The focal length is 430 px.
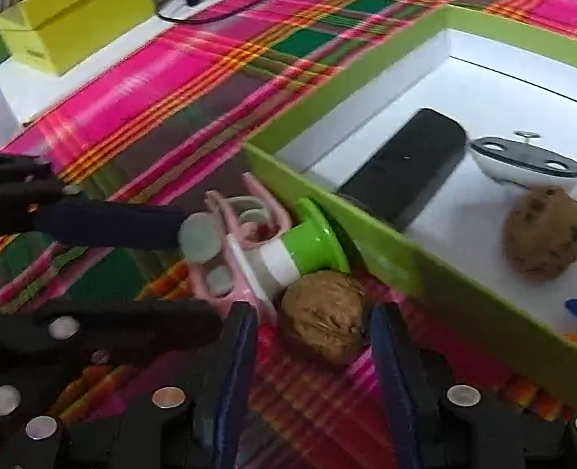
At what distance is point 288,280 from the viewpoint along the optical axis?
0.14 meters

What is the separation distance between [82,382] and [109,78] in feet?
0.93

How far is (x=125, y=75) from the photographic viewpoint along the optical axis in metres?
0.33

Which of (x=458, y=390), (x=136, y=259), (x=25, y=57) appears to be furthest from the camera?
(x=25, y=57)

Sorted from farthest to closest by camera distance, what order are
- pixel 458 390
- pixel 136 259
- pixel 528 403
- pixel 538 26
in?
pixel 538 26 → pixel 136 259 → pixel 528 403 → pixel 458 390

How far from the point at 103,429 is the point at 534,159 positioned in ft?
0.52

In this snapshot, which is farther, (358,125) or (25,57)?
(25,57)

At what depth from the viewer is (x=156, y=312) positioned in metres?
0.12

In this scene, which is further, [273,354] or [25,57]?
[25,57]

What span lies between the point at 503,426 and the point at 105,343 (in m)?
0.10

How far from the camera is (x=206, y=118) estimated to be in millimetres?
251

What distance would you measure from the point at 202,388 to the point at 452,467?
5.2 cm

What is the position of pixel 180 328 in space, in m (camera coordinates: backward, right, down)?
(-0.122, -0.032, 0.028)

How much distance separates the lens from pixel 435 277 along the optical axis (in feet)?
0.37

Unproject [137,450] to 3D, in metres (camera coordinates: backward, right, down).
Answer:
(-0.066, -0.027, 0.038)

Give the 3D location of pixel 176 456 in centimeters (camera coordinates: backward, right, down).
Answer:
(-6.9, -2.1, 4.0)

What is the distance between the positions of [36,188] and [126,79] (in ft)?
0.73

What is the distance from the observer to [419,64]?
210mm

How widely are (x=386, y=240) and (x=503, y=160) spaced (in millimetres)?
60

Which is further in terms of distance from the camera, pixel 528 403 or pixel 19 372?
pixel 528 403

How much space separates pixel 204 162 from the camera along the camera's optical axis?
22.2 cm

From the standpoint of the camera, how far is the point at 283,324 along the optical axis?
0.430 ft

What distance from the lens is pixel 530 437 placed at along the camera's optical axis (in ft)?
0.22
